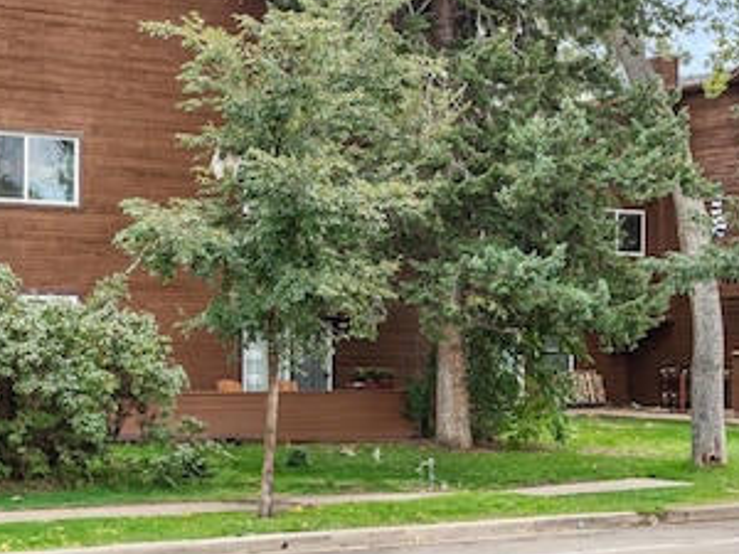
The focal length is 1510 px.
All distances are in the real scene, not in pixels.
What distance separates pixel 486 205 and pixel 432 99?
89.5 inches

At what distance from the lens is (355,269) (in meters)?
17.5

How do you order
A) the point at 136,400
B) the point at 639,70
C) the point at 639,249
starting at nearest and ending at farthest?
1. the point at 136,400
2. the point at 639,70
3. the point at 639,249

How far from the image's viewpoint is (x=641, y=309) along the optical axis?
72.8 feet

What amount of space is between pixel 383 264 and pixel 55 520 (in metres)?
4.84

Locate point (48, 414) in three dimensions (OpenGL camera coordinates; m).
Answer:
(-4.00, -1.72, -18.80)

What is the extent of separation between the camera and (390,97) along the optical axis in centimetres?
1841

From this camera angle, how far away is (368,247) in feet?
64.6

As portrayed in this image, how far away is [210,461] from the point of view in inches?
851

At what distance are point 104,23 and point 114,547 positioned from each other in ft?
44.5

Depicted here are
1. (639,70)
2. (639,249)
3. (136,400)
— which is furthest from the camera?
(639,249)

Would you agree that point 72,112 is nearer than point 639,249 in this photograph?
Yes

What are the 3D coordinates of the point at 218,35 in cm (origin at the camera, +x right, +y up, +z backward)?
(-167, 266, -1658)

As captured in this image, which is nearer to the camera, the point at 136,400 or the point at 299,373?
the point at 136,400

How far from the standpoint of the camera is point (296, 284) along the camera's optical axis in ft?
54.1

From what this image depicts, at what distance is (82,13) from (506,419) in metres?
10.0

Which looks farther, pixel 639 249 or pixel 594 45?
pixel 639 249

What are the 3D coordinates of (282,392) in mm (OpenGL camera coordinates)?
(-1515, -2005, -26145)

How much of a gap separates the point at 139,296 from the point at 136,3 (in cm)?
509

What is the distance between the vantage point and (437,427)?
85.2ft

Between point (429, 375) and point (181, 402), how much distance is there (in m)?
4.56

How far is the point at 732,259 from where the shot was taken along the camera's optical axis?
21013mm

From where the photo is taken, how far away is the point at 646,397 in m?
40.7
